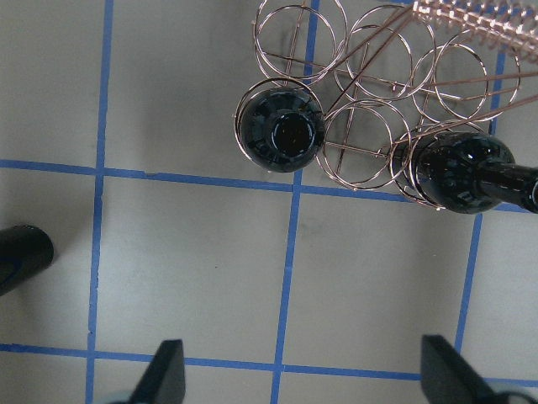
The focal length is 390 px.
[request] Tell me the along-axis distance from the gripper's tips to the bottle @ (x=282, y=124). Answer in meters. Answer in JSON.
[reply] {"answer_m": 0.072}
